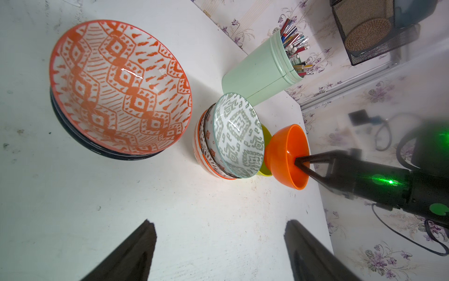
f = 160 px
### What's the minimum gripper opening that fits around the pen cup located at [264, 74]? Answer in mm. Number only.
95

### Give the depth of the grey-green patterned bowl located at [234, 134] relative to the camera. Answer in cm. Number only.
26.8

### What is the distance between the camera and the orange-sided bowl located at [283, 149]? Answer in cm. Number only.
26.9

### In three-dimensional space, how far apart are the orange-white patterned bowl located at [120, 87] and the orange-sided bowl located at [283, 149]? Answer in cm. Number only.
24.8

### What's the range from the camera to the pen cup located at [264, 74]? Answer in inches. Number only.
12.3

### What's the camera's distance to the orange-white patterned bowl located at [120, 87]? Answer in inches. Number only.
7.0

